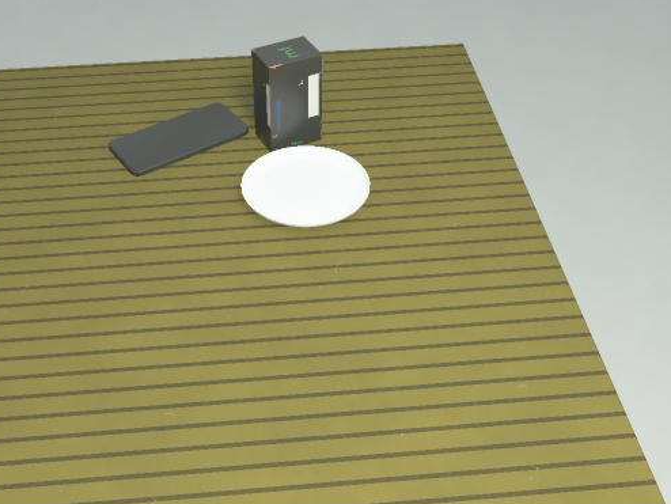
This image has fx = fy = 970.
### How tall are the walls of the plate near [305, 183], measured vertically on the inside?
0.9 centimetres

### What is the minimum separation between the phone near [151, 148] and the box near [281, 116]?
0.8 centimetres

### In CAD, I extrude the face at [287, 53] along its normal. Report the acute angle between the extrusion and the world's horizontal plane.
90°

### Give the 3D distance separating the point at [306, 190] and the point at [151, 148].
18.3 centimetres

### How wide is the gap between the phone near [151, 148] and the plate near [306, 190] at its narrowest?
5.6 centimetres

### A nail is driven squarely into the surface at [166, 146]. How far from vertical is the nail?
0°

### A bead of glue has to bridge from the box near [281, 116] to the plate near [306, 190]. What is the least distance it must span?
1.0 centimetres

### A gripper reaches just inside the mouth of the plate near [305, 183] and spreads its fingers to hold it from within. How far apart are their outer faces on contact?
13.1 centimetres

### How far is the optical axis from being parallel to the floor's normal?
48°

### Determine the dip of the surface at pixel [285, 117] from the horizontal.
90°

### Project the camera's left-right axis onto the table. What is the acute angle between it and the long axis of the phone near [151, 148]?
36°

